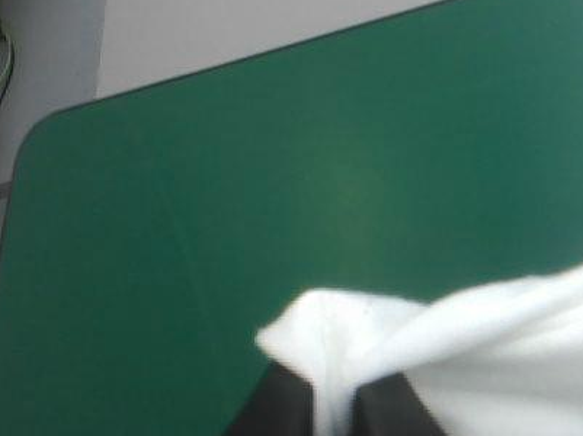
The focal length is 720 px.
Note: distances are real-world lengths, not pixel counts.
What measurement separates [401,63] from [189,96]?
0.136 m

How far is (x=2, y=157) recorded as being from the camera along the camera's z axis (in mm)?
1767

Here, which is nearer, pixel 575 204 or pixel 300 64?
pixel 575 204

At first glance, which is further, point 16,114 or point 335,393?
point 16,114

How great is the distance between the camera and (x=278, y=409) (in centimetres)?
9.3

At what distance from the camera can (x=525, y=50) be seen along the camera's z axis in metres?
0.336

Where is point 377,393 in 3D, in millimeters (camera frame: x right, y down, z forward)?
(12, 24, 97)

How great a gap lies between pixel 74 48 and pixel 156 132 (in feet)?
4.791

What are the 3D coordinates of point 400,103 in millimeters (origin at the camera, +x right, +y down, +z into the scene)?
(55, -58, 359)

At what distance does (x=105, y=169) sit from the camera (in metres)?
0.448

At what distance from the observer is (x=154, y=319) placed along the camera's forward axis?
0.384 metres

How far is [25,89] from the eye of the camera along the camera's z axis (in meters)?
1.817

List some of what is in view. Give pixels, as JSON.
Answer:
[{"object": "T-shirt", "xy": [570, 342]}]

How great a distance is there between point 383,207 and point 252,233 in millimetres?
73

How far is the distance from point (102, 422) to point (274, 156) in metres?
0.162

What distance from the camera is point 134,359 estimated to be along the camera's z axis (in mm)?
381

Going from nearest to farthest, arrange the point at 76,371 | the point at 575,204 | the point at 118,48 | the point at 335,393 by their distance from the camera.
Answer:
the point at 335,393, the point at 575,204, the point at 76,371, the point at 118,48

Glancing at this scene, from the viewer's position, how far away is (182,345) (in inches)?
14.52
